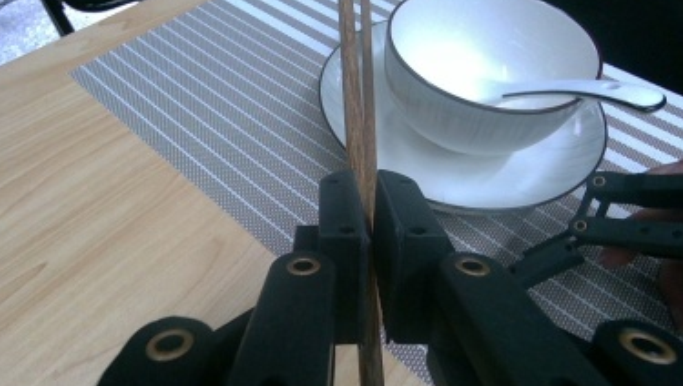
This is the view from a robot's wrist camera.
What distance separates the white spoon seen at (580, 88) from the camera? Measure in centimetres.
18.9cm

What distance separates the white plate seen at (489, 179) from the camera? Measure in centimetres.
24.4cm

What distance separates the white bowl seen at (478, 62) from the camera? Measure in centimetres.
25.3cm

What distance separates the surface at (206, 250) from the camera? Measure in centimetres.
21.7cm

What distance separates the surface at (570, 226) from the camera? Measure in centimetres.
18.4cm

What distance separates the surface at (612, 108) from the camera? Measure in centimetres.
29.8cm

